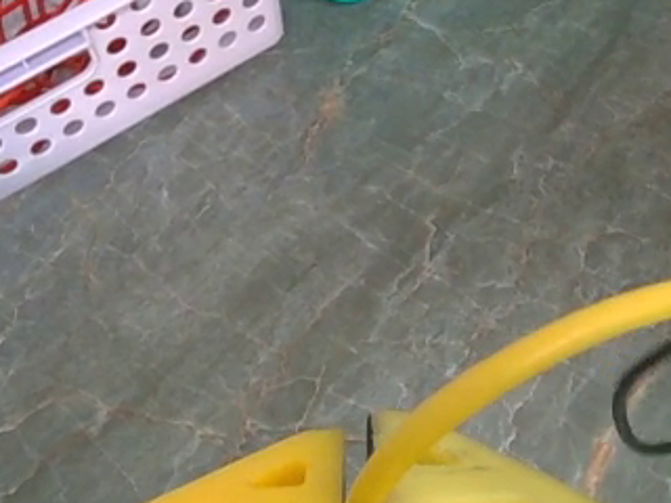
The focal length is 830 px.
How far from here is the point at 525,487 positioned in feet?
0.248

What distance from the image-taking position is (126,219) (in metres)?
0.340

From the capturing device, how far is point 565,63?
0.357 m

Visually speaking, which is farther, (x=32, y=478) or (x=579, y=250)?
(x=579, y=250)

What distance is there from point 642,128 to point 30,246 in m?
0.257

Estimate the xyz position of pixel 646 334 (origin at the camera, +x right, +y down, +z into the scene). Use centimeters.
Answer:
(11.3, 3.0, 29.9)

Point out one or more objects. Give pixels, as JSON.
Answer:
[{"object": "yellow cable", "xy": [621, 315]}]

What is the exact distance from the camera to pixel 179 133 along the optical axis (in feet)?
1.172

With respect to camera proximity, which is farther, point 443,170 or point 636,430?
point 443,170

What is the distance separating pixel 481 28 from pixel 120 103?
165 mm

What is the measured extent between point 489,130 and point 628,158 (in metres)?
0.057

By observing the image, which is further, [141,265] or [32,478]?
[141,265]

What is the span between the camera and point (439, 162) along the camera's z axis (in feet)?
1.112

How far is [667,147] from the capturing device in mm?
333

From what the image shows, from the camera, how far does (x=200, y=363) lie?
30.9 centimetres

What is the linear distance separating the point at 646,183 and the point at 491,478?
27.7 cm

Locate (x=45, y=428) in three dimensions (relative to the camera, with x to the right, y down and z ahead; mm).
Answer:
(-103, 62, 303)

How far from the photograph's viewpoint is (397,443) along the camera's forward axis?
8.0cm
